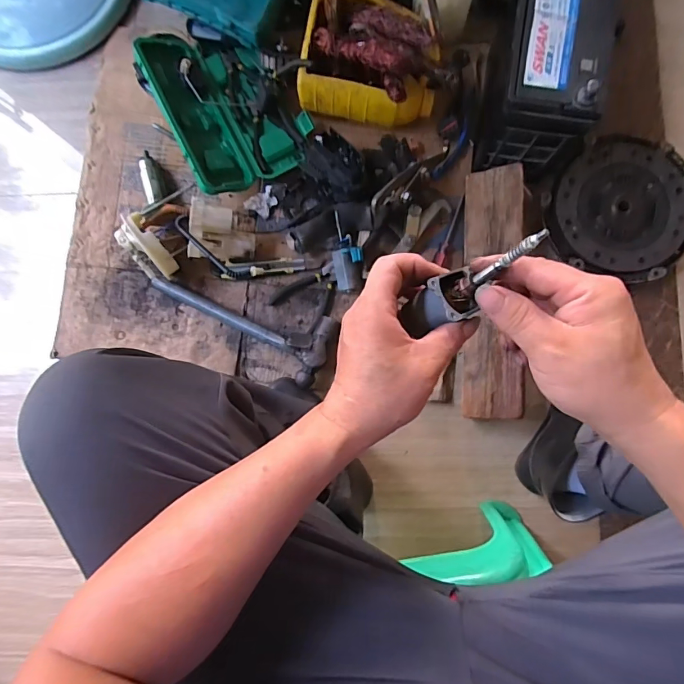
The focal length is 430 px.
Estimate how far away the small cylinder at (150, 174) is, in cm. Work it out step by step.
Edges: (145, 150), (157, 202)
True size ~ 9.4 cm
Size in the image = sqrt((157 - 145)**2 + (202 - 150)**2) = 53 px
Distance = focal length * true size / size in the image = 430 * 9.4 / 53 = 76.3 cm
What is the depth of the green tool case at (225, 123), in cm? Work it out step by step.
Edges: (165, 32), (236, 192)
True size ~ 29.6 cm
Size in the image = sqrt((236 - 165)**2 + (192 - 32)**2) = 175 px
Distance = focal length * true size / size in the image = 430 * 29.6 / 175 = 72.7 cm
